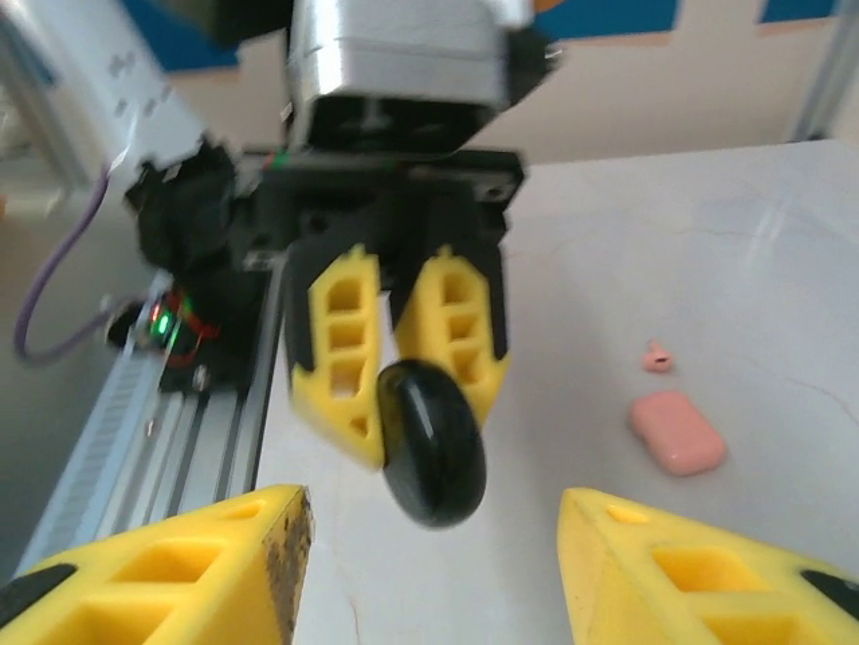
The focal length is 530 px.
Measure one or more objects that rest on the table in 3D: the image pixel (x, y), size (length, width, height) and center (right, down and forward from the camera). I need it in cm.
pink earbud case: [679, 438], [5.4, 4.2, 2.0], [16.1, 7.6, 34.8] cm

